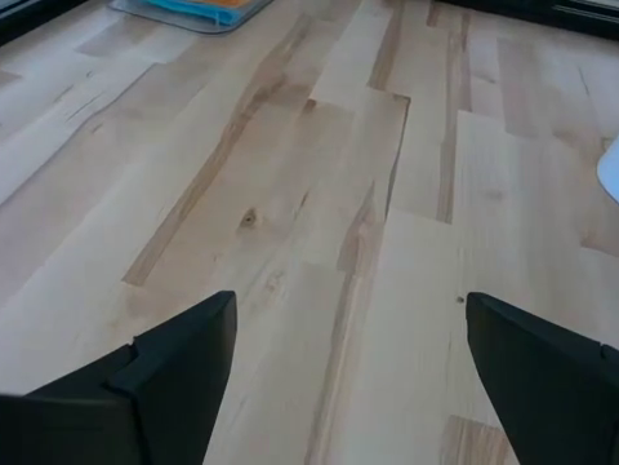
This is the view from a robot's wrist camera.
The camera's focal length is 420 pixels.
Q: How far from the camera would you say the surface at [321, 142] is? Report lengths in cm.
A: The camera is separated from the surface at [321, 142] by 32.7cm.
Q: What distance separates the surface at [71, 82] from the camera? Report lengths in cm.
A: From where the picture was taken, the surface at [71, 82] is about 34.5cm away.
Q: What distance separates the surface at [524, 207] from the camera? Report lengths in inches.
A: The estimated depth of the surface at [524, 207] from the camera is 11.9in.
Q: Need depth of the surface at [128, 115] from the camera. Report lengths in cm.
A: In camera coordinates, the surface at [128, 115] has a depth of 32.3cm.
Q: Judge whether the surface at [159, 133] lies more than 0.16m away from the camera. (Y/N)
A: Y
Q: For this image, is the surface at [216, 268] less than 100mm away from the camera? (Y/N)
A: N
